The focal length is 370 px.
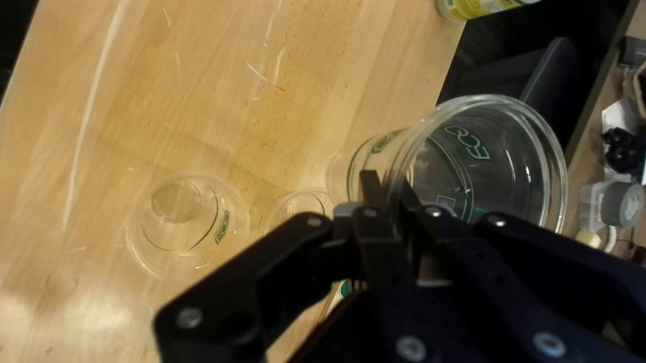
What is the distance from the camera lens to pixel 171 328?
0.077 m

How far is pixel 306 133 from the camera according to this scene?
0.453 meters

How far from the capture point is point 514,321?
7.3cm

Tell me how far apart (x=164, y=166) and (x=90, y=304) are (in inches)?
6.22

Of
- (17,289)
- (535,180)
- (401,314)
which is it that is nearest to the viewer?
(401,314)

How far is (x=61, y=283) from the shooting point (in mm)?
362

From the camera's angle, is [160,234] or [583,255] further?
[160,234]

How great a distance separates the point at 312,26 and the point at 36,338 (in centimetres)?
43.4

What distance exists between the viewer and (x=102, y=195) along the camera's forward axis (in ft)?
1.197

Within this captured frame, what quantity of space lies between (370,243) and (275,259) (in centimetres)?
2.6

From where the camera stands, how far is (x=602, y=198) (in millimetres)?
1047

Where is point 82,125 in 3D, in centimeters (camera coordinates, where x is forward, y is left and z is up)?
(34.8, 22.7, 5.4)

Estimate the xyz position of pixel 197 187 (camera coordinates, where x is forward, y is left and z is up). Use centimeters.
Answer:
(40.5, 13.9, -0.4)

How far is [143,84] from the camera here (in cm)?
36.5

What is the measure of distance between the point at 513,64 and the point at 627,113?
42.4cm

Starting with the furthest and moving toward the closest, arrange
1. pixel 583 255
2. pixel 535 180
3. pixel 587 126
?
pixel 587 126 > pixel 535 180 > pixel 583 255

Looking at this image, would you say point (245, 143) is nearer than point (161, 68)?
No

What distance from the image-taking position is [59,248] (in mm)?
356

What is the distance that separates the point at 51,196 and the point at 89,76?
0.117 metres

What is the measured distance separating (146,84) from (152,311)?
242 millimetres

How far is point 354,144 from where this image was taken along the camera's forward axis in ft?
1.596

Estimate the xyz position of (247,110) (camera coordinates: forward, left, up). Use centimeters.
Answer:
(41.5, 8.6, 8.2)

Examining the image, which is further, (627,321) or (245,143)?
(245,143)
